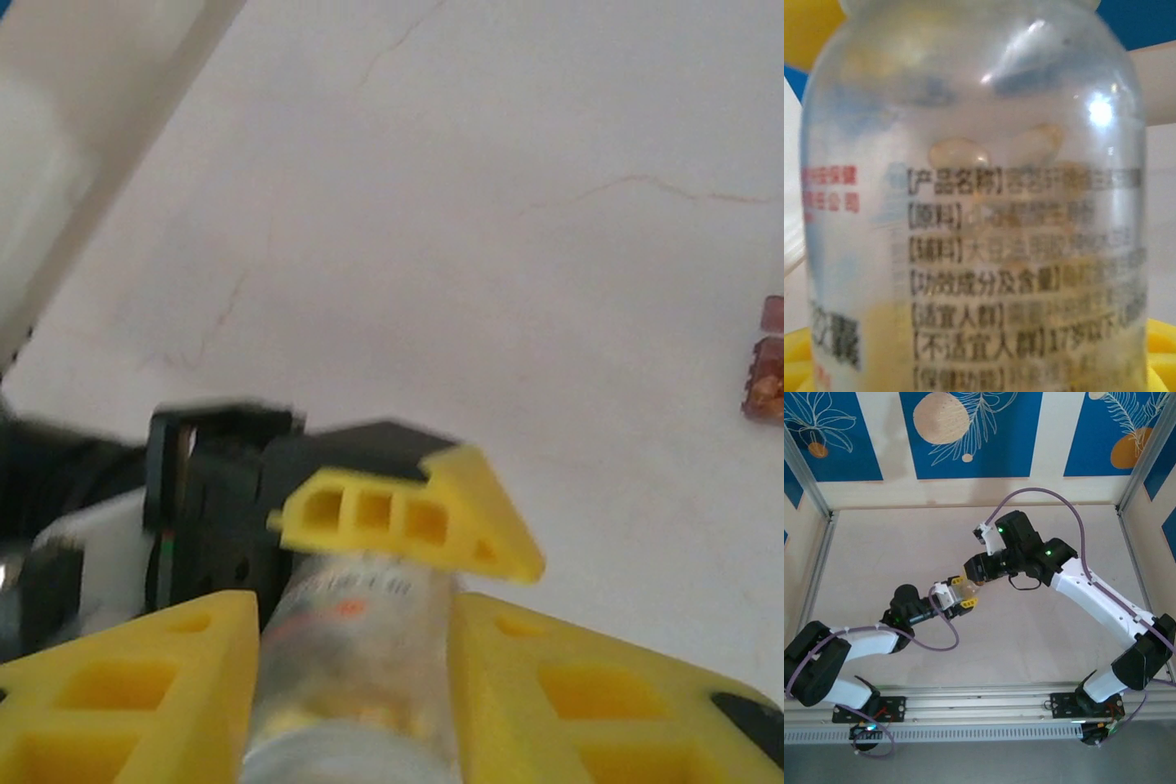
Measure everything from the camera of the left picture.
**Question:** Identify the one closer to the camera: pixel (614, 199) or pixel (221, 177).
**Answer:** pixel (614, 199)

**Question:** Distance of the pale matte bench @ (513, 197) from the lens?
**Answer:** 40.2 cm

**Question:** Work out which of pixel (146, 154) and pixel (670, 629) is closer to the camera.
**Answer:** pixel (670, 629)

**Question:** how far between the pale matte bench @ (513, 197) and pixel (614, 199)
**Answer:** 6.0 cm

**Question:** Report the depth value at pixel (740, 118).
**Answer:** 35.4 cm

**Question:** How far is pixel (594, 671) from me, looking through this camera?
**Answer:** 7.2 cm

